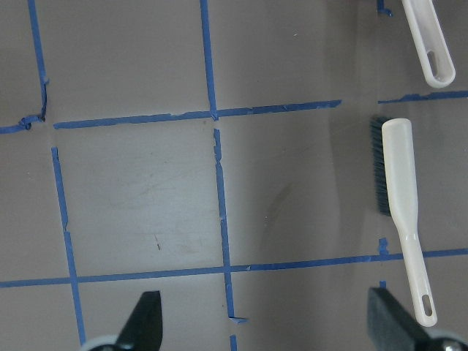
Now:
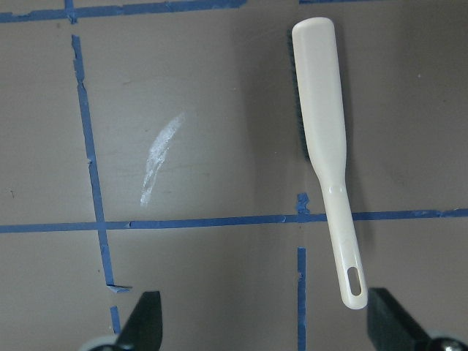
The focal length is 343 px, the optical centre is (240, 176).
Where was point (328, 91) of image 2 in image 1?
[408, 166]
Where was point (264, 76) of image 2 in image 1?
[353, 153]
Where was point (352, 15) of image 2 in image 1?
[415, 110]
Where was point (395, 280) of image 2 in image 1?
[458, 304]
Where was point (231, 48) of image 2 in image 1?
[329, 135]
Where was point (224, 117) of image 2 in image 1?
[323, 183]
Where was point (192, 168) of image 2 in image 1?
[298, 222]
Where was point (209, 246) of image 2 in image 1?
[310, 282]
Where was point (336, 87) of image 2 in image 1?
[413, 163]
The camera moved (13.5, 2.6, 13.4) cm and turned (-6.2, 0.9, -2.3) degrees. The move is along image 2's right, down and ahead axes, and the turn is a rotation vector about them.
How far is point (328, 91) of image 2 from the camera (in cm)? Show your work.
In image 1: (408, 166)
Lens distortion: small
With the camera's turn undone = (408, 166) rotated by (6.2, -0.9, 2.3) degrees = (404, 135)
Shift in x = 404 − 328 = 76 px
Pixels from centre = 404 − 240 = 164 px
Depth = (focal length × move right − pixels from centre × move ahead) / shift = (343 × 13.5 − 164 × 13.4) / 76 = (4630.5 − 2197.6) / 76 = 2432.9 / 76 = 32.0 cm
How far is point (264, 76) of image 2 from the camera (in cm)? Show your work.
In image 1: (353, 153)
Lens distortion: small
With the camera's turn undone = (353, 153) rotated by (6.2, -0.9, 2.3) degrees = (350, 120)
Shift in x = 350 − 264 = 86 px
Pixels from centre = 350 − 240 = 110 px
Depth = (focal length × move right − pixels from centre × move ahead) / shift = (343 × 13.5 − 110 × 13.4) / 86 = (4630.5 − 1474) / 86 = 3156.5 / 86 = 36.7 cm
